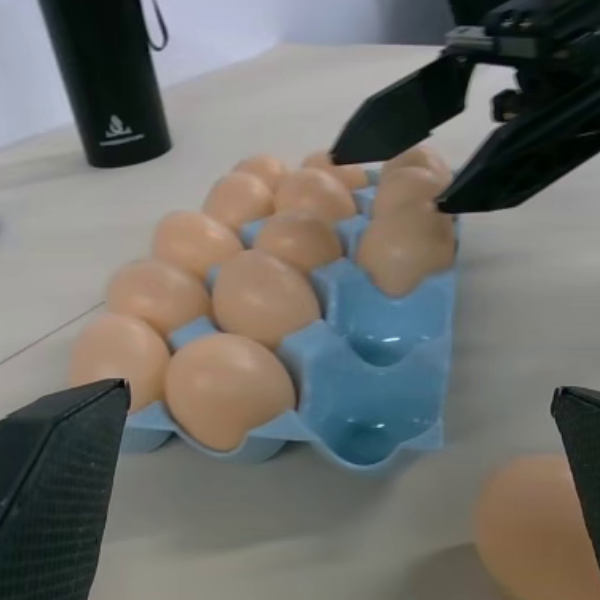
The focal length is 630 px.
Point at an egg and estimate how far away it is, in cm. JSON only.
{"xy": [228, 385], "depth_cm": 19.6}
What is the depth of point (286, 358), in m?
0.22
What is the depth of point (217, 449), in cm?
20.7
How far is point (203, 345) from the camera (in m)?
0.20
